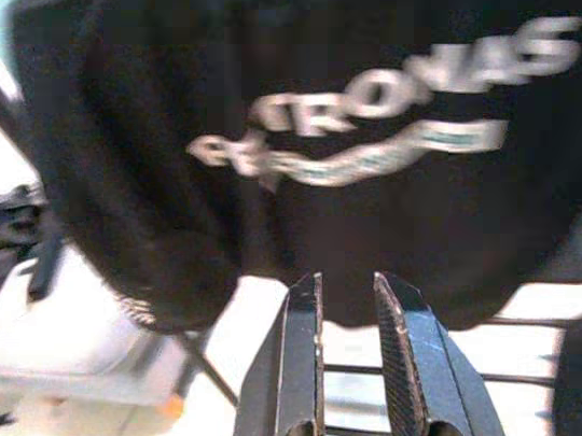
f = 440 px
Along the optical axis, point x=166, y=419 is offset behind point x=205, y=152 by 0.65 m.
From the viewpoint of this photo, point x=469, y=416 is 0.07 m away.
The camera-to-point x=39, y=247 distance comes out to 0.88 m.
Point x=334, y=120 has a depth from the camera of 0.30 m.
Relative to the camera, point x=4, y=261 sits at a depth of 0.85 m.
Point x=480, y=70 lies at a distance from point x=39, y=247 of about 0.88 m.
